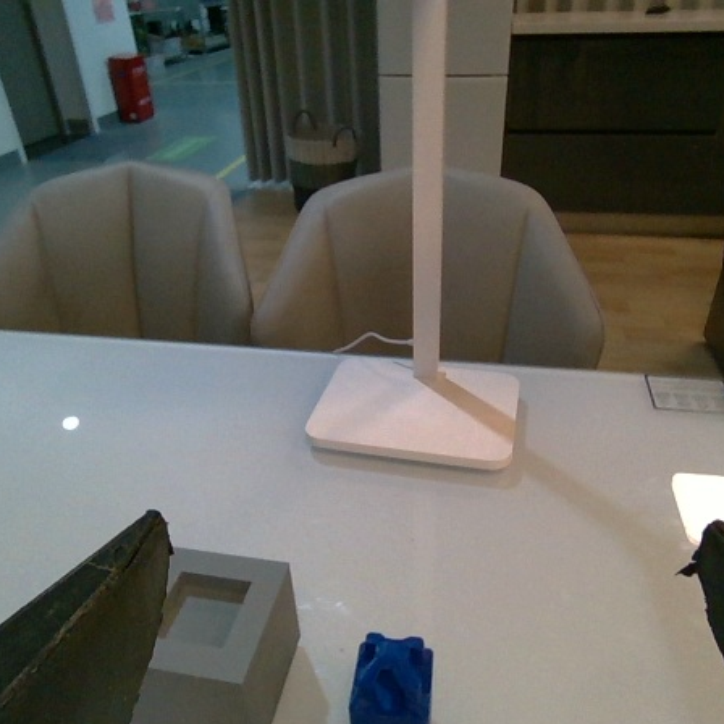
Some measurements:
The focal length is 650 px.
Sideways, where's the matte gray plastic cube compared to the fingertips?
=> It comes to 10.1 cm left.
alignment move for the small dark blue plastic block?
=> Adjust 0.4 cm left and 25.8 cm down.
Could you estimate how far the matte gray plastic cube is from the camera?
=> Somewhere near 38.6 cm.
